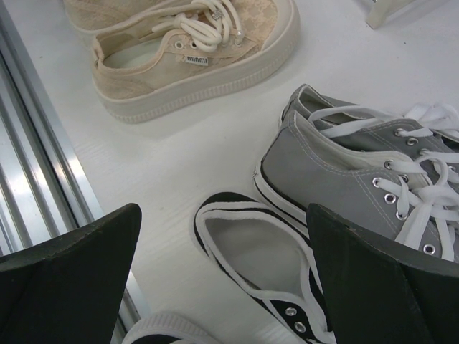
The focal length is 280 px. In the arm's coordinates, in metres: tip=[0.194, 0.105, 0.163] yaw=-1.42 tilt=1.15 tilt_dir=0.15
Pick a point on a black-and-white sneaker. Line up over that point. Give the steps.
Black-and-white sneaker: pixel (262, 252)
Where the gripper would land: (224, 232)
Offset right in the picture: about 0.038 m
Offset up in the picture: about -0.020 m
Picture right, in the arm's axes = (cos(yaw), sin(yaw)) = (cos(-1.42), sin(-1.42)) = (0.150, -0.989)
Picture up, in the arm's axes = (-sin(yaw), cos(yaw)) = (0.989, 0.150)
Move = offset right * picture right + offset up * picture up = 0.038 * (0.150, -0.989) + (-0.020) * (0.989, 0.150) = (-0.014, -0.041) m
Goal = tip + move = (0.194, 0.105) + (-0.014, -0.041) = (0.180, 0.064) m
Length of the move = sqrt((-0.014)^2 + (-0.041)^2) = 0.043 m
Lined up to begin with (within 0.02 m)? 0.043 >= 0.02, so no
